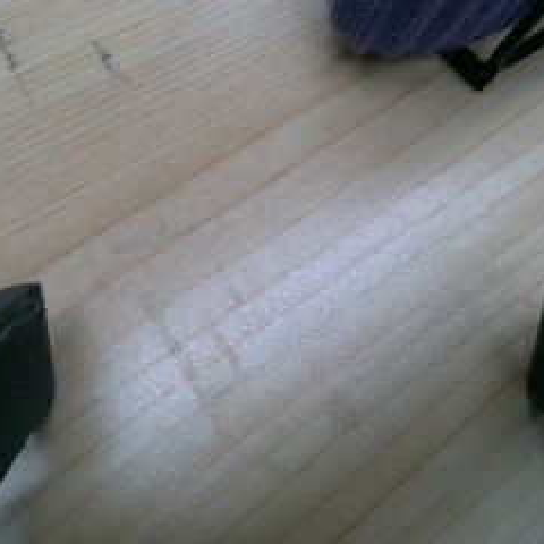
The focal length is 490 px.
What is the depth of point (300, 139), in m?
0.12
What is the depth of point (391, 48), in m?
0.11
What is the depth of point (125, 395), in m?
0.10
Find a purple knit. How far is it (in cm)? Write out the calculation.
Pixel: (386, 28)
Edges: (336, 28), (502, 28)
Span in the image = 502 − 336 = 166 px
True span ≈ 3.6 cm
Distance from the camera = focal length × true span ÷ span in the image = 490 × 3.6 ÷ 166 = 10.6 cm
